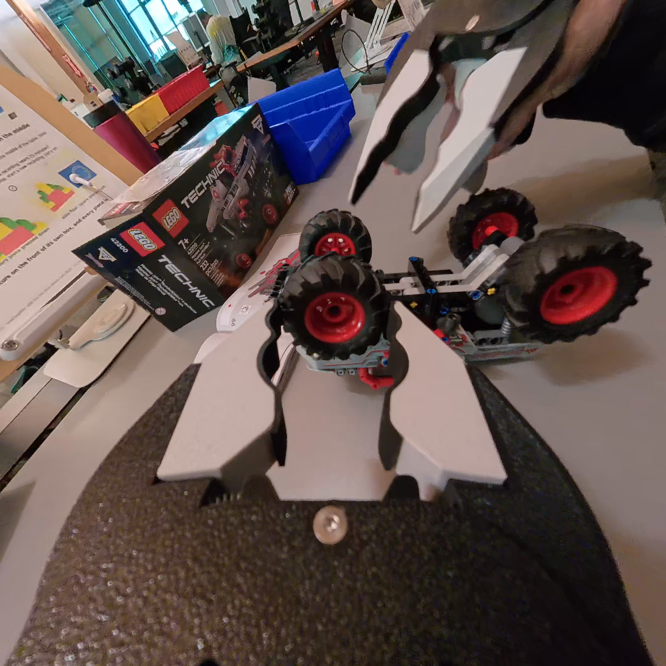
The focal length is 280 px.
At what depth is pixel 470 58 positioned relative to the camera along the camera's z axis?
179 mm

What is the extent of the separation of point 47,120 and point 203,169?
0.20 metres

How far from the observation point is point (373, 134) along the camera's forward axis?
7.96 inches

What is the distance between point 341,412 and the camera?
9.17 inches

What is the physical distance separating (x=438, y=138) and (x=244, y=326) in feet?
1.63

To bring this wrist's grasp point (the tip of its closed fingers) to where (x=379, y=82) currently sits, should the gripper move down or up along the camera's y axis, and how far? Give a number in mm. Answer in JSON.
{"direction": "up", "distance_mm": 720}

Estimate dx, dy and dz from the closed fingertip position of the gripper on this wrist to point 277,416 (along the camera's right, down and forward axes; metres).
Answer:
(-0.015, 0.037, -0.078)

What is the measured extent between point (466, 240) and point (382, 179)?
0.873 feet

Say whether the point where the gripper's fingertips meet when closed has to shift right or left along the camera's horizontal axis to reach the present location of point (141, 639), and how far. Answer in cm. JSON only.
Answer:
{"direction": "left", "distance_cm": 2.6}

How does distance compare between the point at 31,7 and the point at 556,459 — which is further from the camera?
the point at 31,7

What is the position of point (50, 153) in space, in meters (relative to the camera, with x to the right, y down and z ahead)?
(-0.345, -0.219, 0.340)

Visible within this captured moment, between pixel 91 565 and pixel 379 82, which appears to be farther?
pixel 379 82

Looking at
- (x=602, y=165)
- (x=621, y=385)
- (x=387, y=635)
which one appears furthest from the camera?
(x=602, y=165)

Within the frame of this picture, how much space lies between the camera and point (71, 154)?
0.35 meters

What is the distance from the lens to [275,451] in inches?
2.87

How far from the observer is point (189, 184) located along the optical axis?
12.72 inches

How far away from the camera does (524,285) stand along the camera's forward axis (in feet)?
0.43

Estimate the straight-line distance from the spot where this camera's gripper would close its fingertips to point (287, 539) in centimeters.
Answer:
11.6

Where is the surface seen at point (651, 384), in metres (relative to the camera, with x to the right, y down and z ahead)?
(0.195, 0.032, 0.171)

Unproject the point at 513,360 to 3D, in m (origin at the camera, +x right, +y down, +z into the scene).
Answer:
(0.134, 0.021, 0.208)

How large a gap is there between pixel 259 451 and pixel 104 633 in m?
0.04

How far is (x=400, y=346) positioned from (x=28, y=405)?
57.5cm

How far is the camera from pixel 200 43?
362.0cm

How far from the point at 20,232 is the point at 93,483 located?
1.377ft

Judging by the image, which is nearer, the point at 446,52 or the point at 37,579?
the point at 446,52

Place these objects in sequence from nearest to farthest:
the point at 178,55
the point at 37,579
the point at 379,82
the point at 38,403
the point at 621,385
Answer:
the point at 621,385 → the point at 37,579 → the point at 38,403 → the point at 379,82 → the point at 178,55

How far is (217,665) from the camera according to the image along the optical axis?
3.7 centimetres
